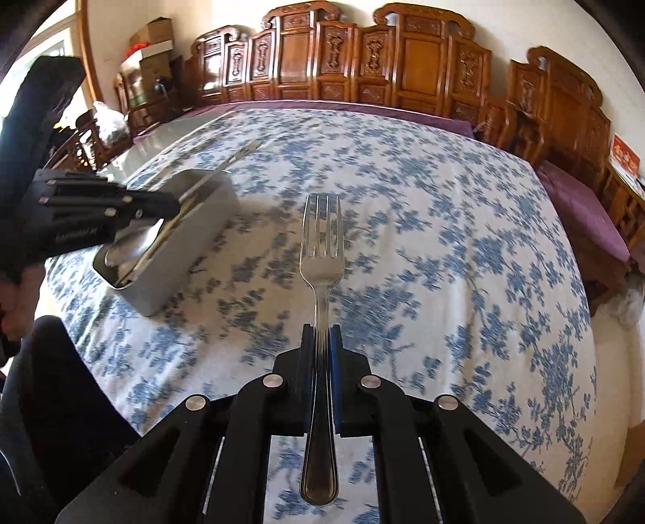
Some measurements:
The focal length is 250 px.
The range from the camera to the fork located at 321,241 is 15.6 centimetres.
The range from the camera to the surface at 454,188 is 35.2 centimetres.
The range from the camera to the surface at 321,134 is 49.8 centimetres.
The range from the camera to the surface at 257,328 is 22.0 centimetres.
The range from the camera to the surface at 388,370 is 19.0 centimetres.
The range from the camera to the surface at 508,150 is 53.1 centimetres.
